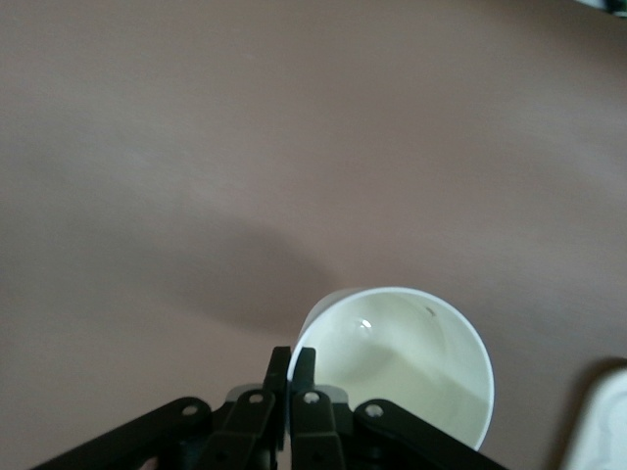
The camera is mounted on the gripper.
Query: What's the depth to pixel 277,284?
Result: 27.8 cm.
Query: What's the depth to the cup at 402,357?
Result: 20.6 cm.
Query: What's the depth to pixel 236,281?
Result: 27.8 cm.
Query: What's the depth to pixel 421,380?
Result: 19.0 cm.
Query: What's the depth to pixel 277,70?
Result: 27.2 cm.
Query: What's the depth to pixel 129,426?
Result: 10.3 cm.
